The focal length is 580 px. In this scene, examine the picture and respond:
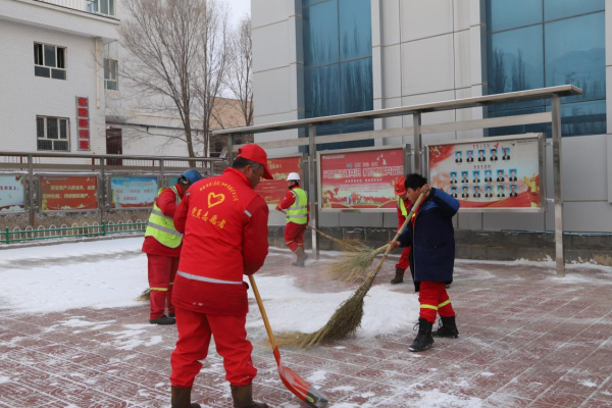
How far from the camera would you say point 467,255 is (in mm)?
11062

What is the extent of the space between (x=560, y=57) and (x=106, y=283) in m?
8.65

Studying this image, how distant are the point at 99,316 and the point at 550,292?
569 centimetres

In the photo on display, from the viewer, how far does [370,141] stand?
13039mm

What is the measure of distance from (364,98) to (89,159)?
1685 cm

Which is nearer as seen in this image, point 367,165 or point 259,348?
point 259,348

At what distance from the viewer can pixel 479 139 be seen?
9.77m

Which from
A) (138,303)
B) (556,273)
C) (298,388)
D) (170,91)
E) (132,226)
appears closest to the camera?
(298,388)

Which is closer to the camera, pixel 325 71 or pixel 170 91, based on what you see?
pixel 325 71

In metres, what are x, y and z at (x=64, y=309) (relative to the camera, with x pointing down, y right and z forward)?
(1.31, -3.00, 7.25)

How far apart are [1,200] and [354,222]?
8974 mm

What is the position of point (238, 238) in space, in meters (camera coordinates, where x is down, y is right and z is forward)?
(0.21, -0.41, 3.57)

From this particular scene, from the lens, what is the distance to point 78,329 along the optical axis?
615cm

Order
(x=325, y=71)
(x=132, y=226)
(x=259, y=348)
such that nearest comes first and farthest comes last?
(x=259, y=348)
(x=325, y=71)
(x=132, y=226)

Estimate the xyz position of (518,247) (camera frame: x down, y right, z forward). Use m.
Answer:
(0.78, 3.80, 10.45)

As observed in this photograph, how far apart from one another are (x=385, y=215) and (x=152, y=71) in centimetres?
1710

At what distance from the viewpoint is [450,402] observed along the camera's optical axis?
12.6ft

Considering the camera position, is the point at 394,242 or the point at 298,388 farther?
the point at 394,242

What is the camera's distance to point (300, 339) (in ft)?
17.6

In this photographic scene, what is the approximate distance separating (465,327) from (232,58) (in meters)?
22.4

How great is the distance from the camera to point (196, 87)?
990 inches

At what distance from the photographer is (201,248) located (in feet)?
11.8

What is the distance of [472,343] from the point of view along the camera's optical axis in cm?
530
